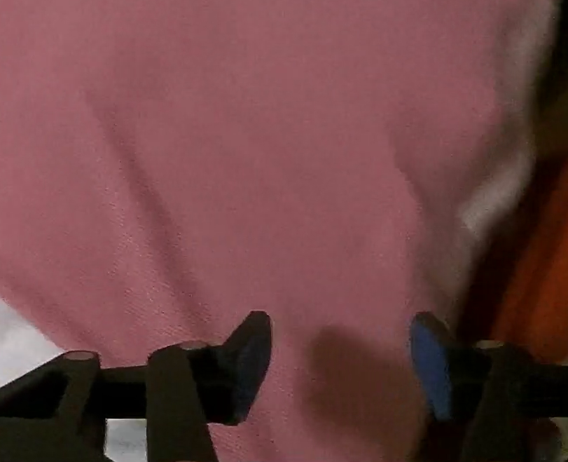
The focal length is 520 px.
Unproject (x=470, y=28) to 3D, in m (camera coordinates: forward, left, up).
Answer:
(0.230, -0.090, 0.099)

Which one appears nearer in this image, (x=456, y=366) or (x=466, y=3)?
(x=456, y=366)

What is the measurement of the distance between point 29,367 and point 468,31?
9.99 inches

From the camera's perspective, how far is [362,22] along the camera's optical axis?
0.23 metres

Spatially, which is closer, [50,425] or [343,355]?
[50,425]

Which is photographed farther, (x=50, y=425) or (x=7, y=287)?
(x=7, y=287)

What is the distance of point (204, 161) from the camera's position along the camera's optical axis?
0.731ft

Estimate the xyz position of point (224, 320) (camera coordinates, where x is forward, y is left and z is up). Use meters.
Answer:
(0.203, 0.024, -0.035)

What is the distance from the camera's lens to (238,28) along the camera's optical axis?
0.776 ft

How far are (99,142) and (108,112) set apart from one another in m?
0.01

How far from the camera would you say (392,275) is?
0.21m

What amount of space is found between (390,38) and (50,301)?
19.3 centimetres

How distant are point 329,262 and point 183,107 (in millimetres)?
95

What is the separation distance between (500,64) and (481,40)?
0.01m

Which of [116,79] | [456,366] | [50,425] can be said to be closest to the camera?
[50,425]

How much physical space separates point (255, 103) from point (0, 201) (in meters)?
0.13

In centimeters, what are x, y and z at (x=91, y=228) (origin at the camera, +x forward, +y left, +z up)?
(21.6, 8.4, 0.0)

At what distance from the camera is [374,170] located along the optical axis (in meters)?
0.22

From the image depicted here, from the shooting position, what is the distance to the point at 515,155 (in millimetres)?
237

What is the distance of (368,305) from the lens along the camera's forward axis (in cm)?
20.7

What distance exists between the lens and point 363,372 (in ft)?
0.66

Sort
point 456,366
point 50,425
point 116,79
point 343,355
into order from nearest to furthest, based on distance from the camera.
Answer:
1. point 50,425
2. point 456,366
3. point 343,355
4. point 116,79

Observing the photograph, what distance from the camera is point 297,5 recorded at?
0.24m
